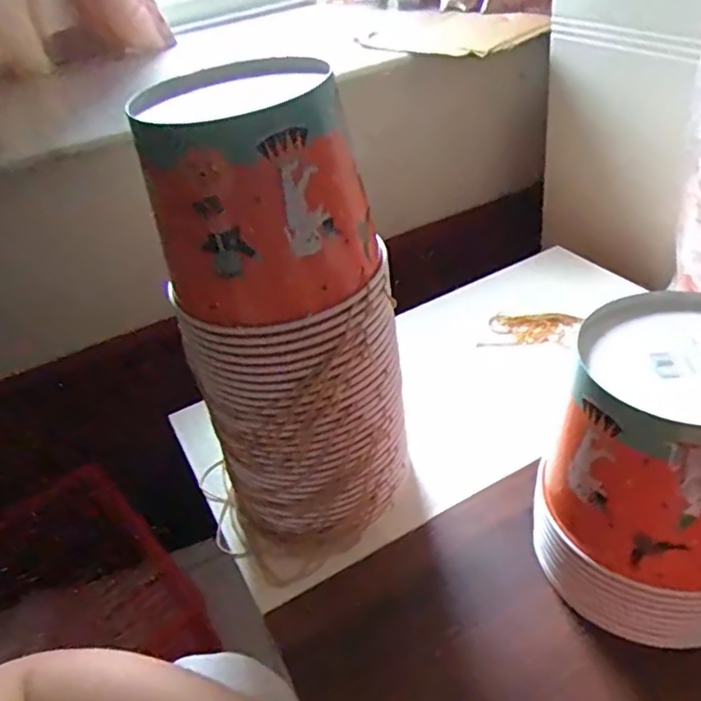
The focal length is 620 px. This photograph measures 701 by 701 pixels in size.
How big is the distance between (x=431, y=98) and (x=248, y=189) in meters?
0.651

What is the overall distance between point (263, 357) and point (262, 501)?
0.158m

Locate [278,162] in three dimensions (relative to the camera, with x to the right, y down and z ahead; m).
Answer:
(-0.043, -0.113, 0.374)

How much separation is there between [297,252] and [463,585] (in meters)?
0.291

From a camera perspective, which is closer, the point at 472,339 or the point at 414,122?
the point at 472,339

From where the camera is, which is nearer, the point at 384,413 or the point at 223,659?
the point at 223,659

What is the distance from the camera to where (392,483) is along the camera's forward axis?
55.2cm

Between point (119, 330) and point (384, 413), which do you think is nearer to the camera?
point (384, 413)

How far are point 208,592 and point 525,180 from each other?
90.8cm

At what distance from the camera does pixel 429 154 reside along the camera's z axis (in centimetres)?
101.9

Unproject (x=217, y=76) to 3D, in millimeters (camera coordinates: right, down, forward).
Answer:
(-94, -193, 440)

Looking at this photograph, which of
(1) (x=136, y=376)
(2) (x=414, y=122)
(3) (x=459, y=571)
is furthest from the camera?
(2) (x=414, y=122)

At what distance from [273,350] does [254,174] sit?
11.6 cm

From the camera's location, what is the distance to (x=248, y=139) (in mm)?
366

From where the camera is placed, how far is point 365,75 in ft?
2.820

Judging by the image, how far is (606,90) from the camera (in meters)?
0.959

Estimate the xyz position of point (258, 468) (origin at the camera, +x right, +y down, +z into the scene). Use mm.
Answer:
(-74, 95, 504)

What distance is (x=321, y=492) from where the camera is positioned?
0.511m

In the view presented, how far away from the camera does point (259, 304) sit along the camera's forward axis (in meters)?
0.403

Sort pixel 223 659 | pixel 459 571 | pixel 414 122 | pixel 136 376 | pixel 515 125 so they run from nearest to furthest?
pixel 223 659 < pixel 459 571 < pixel 136 376 < pixel 414 122 < pixel 515 125

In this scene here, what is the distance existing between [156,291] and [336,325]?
37.6 cm

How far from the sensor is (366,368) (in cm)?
46.5

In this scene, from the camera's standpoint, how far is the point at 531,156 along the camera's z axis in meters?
1.129
